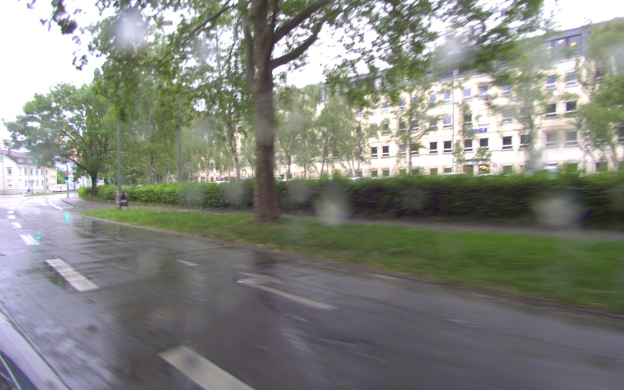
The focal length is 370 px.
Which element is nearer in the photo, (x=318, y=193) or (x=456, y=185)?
(x=456, y=185)

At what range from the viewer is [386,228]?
10.8 meters

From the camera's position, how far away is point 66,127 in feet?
116

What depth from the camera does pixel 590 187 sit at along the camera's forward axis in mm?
10853

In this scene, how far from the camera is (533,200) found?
1152 cm

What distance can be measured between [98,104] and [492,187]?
37469mm

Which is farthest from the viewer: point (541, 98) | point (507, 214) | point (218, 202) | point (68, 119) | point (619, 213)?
point (68, 119)

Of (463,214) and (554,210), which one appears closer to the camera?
(554,210)

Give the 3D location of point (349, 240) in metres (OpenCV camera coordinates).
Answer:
(0.96, 1.16, 9.70)

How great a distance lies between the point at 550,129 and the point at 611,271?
50.1 metres

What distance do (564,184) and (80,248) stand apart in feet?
45.6

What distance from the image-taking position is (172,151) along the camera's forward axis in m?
31.0

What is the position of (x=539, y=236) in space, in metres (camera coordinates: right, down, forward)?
(5.49, 0.96, 9.15)

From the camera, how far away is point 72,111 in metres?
36.4

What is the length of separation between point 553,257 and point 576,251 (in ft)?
1.73

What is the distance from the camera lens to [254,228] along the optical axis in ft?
38.3

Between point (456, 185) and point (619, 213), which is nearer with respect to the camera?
point (619, 213)

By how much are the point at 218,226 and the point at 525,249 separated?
29.7 ft

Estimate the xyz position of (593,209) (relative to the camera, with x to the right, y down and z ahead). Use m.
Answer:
(7.92, 0.39, 10.71)

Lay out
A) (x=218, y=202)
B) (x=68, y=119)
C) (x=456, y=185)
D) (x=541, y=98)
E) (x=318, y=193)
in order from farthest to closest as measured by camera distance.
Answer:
1. (x=68, y=119)
2. (x=541, y=98)
3. (x=218, y=202)
4. (x=318, y=193)
5. (x=456, y=185)

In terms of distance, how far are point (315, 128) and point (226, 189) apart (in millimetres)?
14766

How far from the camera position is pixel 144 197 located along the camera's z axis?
1098 inches

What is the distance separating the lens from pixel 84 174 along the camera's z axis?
4445 centimetres
